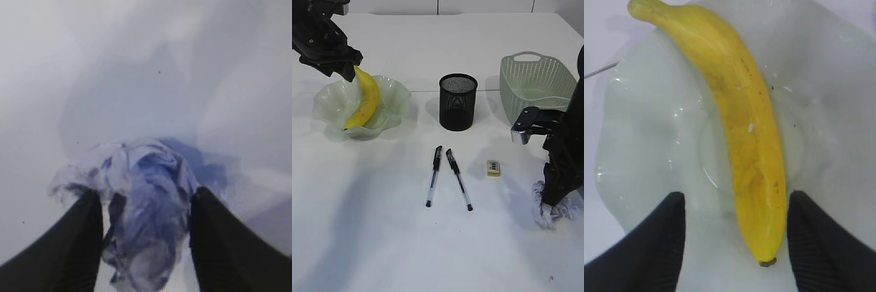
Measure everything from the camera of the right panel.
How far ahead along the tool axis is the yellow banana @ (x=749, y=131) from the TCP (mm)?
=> The gripper's remaining advance to be level with the yellow banana @ (x=749, y=131) is 101 mm.
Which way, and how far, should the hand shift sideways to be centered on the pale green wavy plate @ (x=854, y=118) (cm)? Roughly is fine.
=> Measured left/right from the fingertips, the pale green wavy plate @ (x=854, y=118) sits 10 cm to the right.
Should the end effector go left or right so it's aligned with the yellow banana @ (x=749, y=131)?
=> In this image, the yellow banana @ (x=749, y=131) sits on the gripper's right.
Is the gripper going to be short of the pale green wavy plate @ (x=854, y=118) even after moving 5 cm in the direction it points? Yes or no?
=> Yes.
